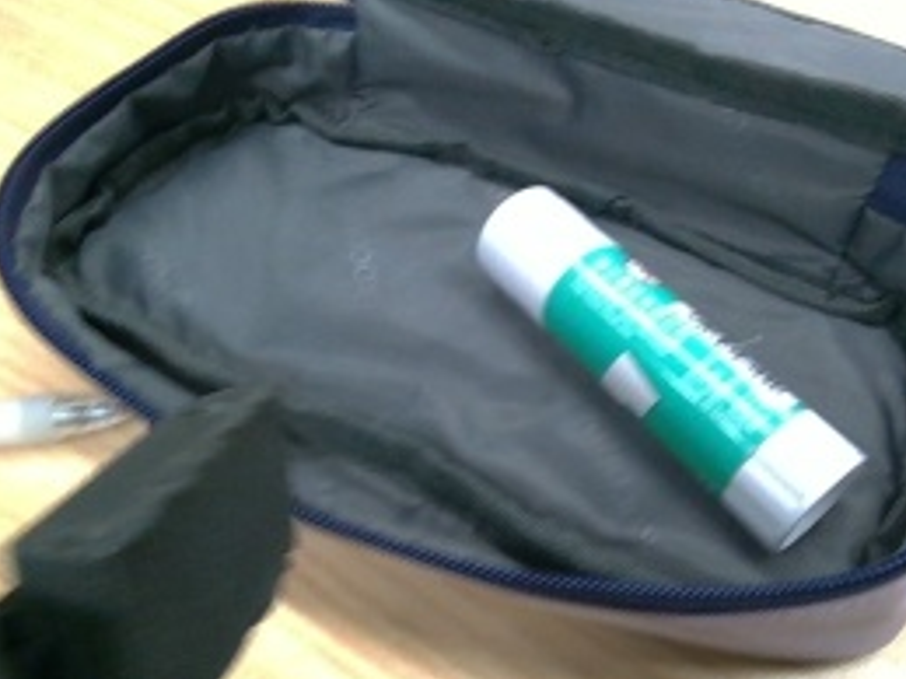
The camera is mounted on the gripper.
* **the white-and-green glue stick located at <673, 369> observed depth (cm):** 15.4
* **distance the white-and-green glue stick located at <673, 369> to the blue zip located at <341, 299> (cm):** 8.6
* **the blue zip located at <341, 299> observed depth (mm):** 189
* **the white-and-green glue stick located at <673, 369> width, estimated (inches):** 0.9
